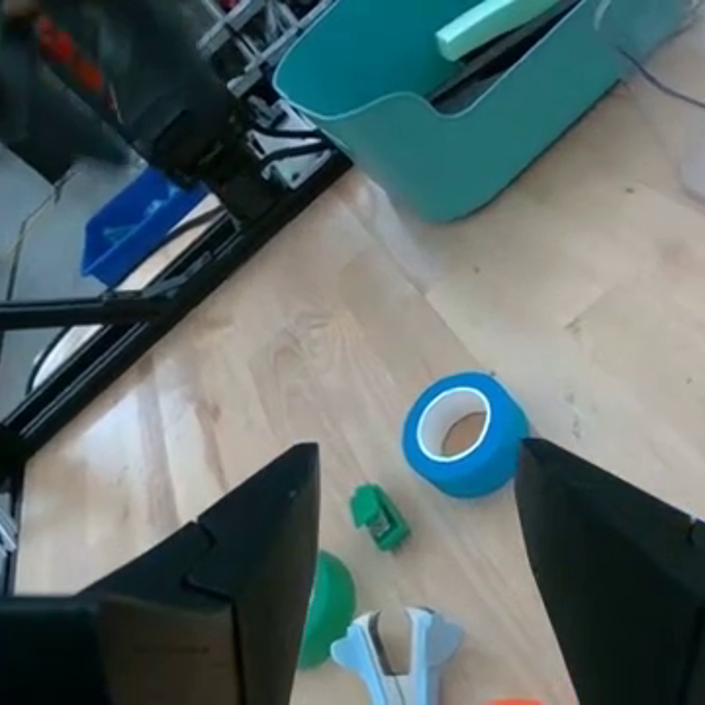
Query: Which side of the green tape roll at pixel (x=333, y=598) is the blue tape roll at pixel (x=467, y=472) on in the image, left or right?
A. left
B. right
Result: B. right
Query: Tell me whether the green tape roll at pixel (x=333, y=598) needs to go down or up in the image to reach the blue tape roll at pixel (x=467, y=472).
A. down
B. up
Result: B. up
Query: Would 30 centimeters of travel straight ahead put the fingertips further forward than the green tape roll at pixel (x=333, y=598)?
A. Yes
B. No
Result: A. Yes
